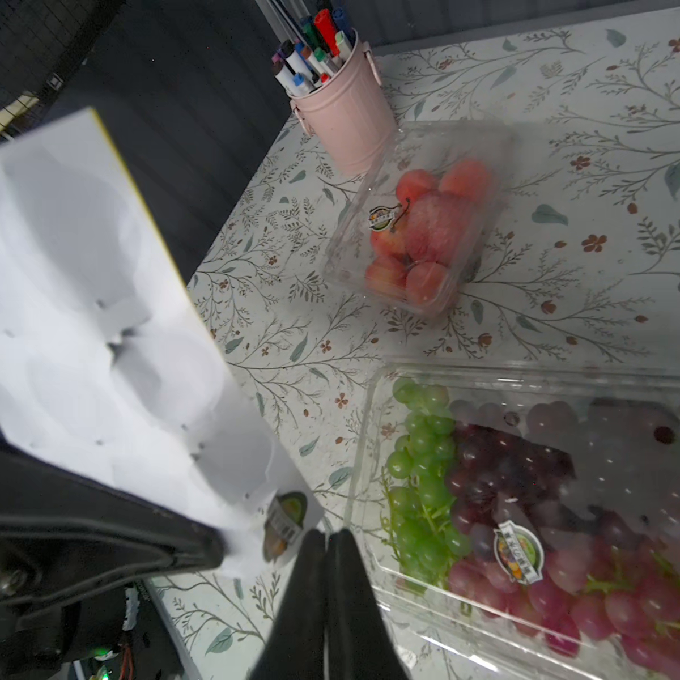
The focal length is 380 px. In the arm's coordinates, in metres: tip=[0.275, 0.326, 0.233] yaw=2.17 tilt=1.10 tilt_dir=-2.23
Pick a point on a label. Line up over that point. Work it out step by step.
Label: pixel (518, 548)
Going straight down, the gripper lands at: (336, 551)
Error right in the image ≈ 0.027 m
Error up in the image ≈ 0.007 m
Image right, in the arm's axes = (cos(yaw), sin(yaw)) = (cos(2.17), sin(2.17)) = (-0.564, 0.826)
Image up, in the arm's axes = (-sin(yaw), cos(yaw)) = (-0.826, -0.564)
Move = error right × image right + error up × image up = 0.027 × (-0.564, 0.826) + 0.007 × (-0.826, -0.564) = (-0.021, 0.018) m
New position = tip + move = (0.275, 0.326) + (-0.021, 0.018) = (0.254, 0.344) m
Length of the move = √((-0.021)² + 0.018²) = 0.028 m
Lined up before the move (within 0.02 m)? 0.028 ≥ 0.02, so no
